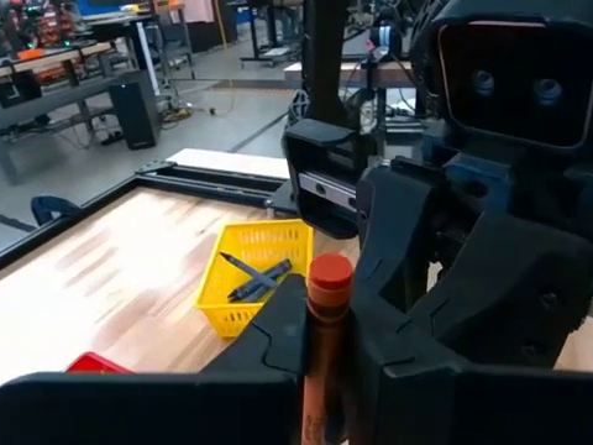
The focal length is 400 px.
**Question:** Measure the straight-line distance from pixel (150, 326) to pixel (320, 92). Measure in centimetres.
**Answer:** Roughly 31.1 centimeters.

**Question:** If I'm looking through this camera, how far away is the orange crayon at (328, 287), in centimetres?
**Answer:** It's roughly 7.7 centimeters from the lens.

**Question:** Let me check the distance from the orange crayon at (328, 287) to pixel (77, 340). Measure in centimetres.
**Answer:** It comes to 44.9 centimeters.

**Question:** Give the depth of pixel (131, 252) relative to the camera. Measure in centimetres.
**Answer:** 57.5 centimeters or so.

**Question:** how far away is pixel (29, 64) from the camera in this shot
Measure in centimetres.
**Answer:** Pixel (29, 64) sits about 296.6 centimeters away.

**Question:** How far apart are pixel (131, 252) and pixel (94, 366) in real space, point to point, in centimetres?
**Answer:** My estimate is 26.4 centimeters.

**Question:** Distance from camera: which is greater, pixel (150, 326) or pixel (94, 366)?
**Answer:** Pixel (150, 326).

